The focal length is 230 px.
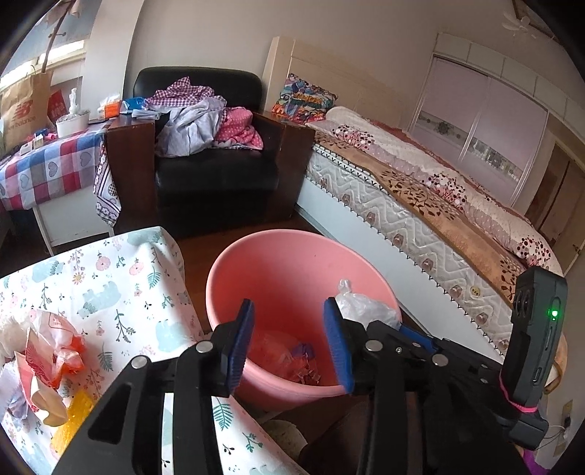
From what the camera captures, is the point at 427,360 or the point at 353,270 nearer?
the point at 427,360

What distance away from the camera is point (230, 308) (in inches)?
10.03

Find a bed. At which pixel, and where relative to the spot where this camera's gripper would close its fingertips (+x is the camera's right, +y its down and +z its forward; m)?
[420, 194], offset (0.510, -0.248, 0.637)

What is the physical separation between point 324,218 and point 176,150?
0.755 m

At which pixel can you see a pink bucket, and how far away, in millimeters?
(234, 270), 260 millimeters

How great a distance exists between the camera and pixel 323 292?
348 mm

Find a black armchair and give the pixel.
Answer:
[215,179]

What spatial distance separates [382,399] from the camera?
0.053 metres

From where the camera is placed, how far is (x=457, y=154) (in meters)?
2.040

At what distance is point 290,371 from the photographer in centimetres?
32.7

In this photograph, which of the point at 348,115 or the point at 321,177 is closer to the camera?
the point at 321,177

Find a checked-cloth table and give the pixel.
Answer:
(48, 164)

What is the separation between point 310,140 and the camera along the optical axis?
0.984 m

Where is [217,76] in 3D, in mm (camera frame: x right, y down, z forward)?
(-421, -984, 960)

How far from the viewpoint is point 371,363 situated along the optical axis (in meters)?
0.074

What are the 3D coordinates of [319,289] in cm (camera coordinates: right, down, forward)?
(4.4, 6.5, 34.8)

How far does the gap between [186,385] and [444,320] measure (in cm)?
91.4

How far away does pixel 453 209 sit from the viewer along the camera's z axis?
749 mm

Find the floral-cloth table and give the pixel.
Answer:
(110, 288)

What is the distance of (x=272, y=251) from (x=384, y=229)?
673 millimetres

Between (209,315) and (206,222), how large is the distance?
2.733 feet

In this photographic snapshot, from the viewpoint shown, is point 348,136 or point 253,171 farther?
point 348,136
